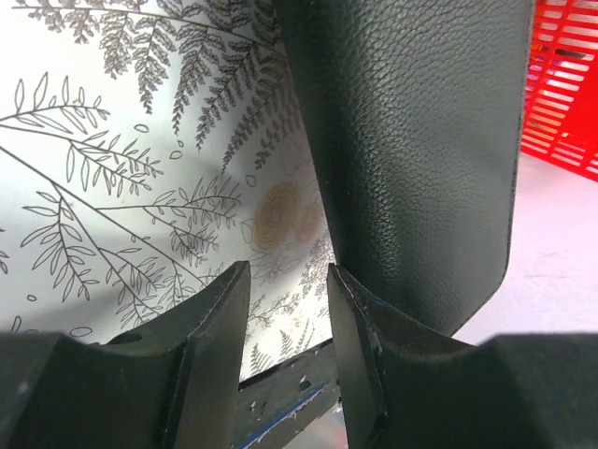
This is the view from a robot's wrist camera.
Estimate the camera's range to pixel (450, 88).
Roughly 11.5 centimetres.
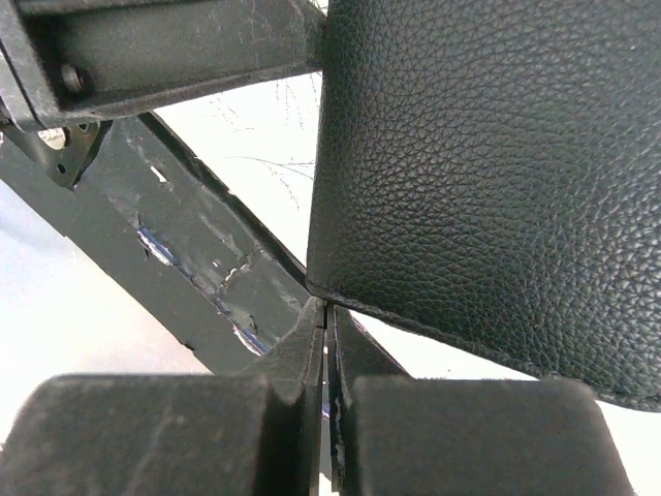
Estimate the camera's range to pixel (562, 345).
Roughly 9.4 centimetres.
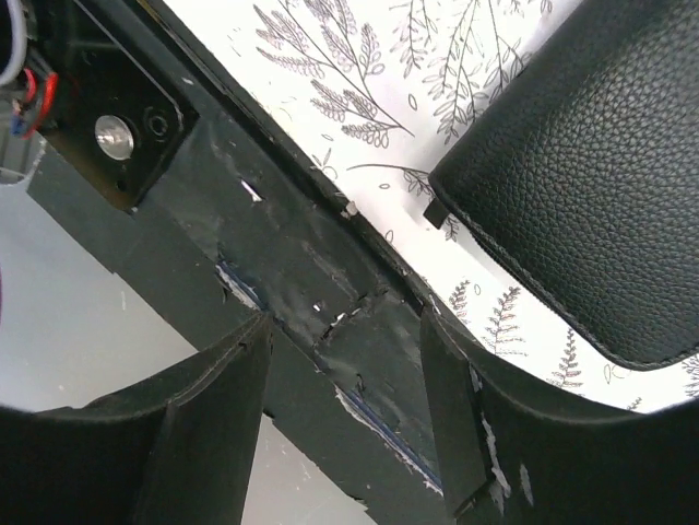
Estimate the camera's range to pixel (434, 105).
Roughly 15.6 centimetres.
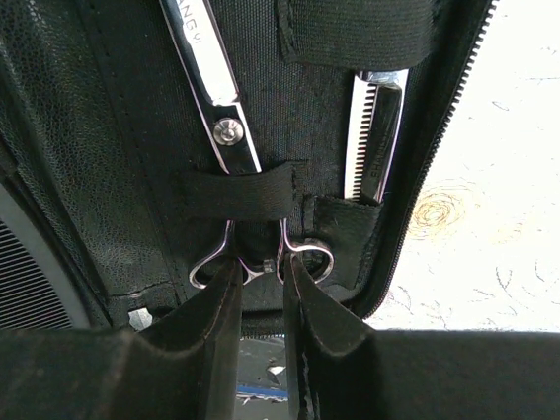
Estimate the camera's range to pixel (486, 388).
Roughly 3.1 centimetres.
